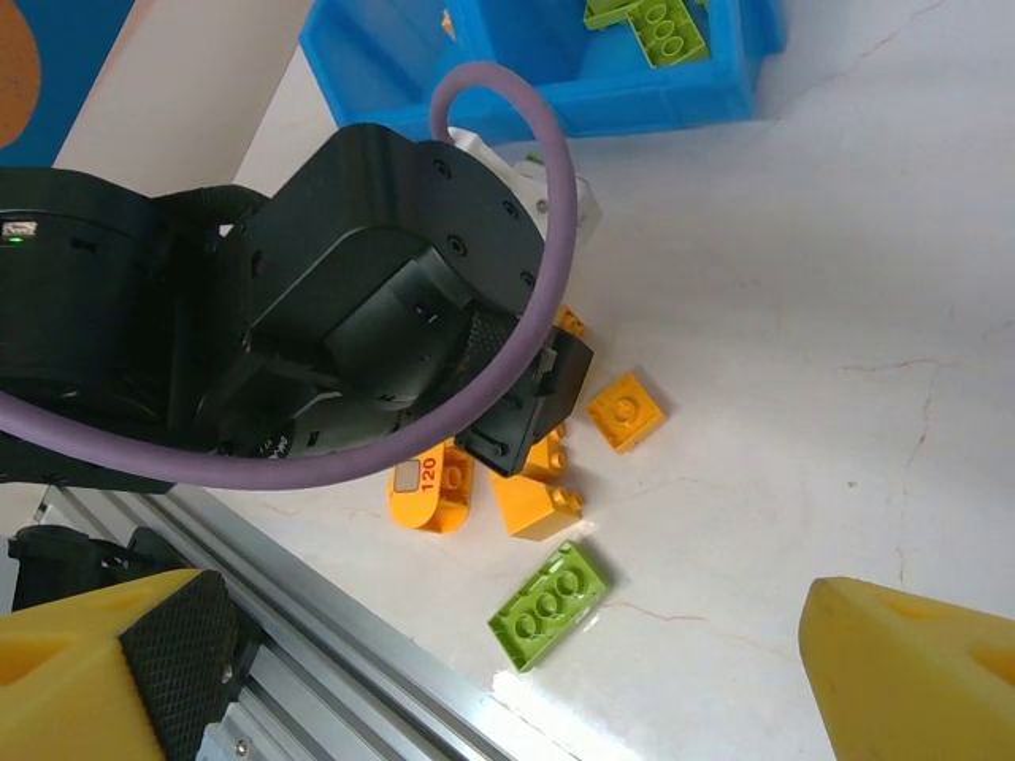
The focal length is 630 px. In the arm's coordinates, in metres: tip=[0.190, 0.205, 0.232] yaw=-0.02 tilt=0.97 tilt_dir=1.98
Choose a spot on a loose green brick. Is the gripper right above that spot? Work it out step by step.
Loose green brick: pixel (549, 603)
Spot straight below the gripper: (777, 622)
Gap right in the picture ≈ -0.107 m
Gap up in the picture ≈ 0.010 m
Picture right, in the arm's axes = (cos(yaw), sin(yaw)) = (cos(-0.02), sin(-0.02)) = (1.000, -0.020)
Picture up, in the arm's axes = (-sin(yaw), cos(yaw)) = (0.020, 1.000)
Move = gap right × picture right + gap up × picture up = -0.107 × (1.000, -0.020) + 0.010 × (0.020, 1.000) = (-0.107, 0.012) m
New position = tip + move = (0.190, 0.205) + (-0.107, 0.012) = (0.083, 0.217) m
Distance to move = √((-0.107)² + 0.012²) = 0.108 m
Lined up (within 0.02 m)? 0.108 ≥ 0.02, so no
